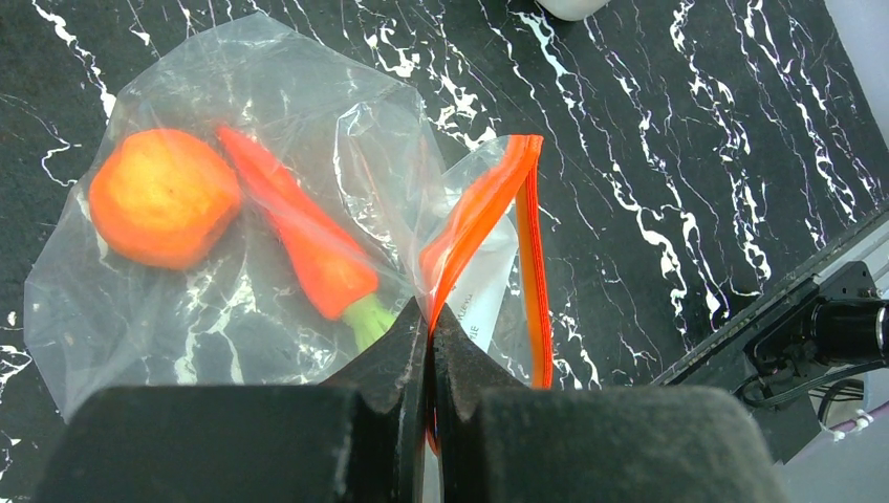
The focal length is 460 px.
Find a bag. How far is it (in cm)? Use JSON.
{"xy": [269, 214], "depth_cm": 28.1}
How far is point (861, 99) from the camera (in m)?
0.52
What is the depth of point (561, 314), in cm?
35.7
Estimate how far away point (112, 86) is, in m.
0.27
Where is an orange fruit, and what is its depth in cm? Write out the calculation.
Position in the image: (165, 193)
Edge pixels: (119, 254), (205, 143)
Apparent size = √((205 - 119)² + (254 - 143)²) = 140 px
Actual size ≈ 7.9 cm
Depth = focal length · actual size / apparent size = 460 · 7.9 / 140 = 26.0 cm
